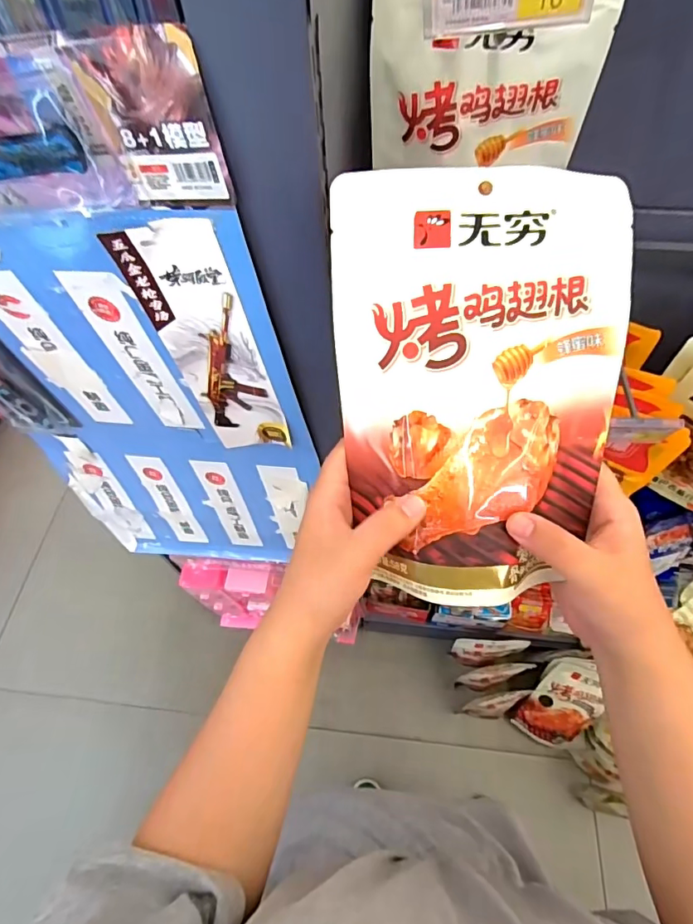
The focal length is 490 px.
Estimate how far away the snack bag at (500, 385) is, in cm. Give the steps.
Edge pixels: (475, 167), (475, 606)
Physical span: about 25.8 cm
Span in the image = 606 - 167 = 439 px
Depth = focal length * physical span / span in the image = 490 * 25.8 / 439 = 28.8 cm
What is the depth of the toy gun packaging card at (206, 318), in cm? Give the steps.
Edge pixels: (149, 220), (285, 446)
Physical span: about 22.8 cm
Span in the image = sqrt((285 - 149)^2 + (446 - 220)^2) = 264 px
Depth = focal length * physical span / span in the image = 490 * 22.8 / 264 = 42.3 cm
